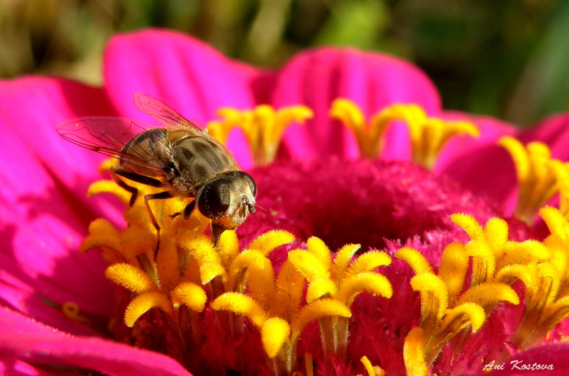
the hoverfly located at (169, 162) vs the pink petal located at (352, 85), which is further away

The pink petal

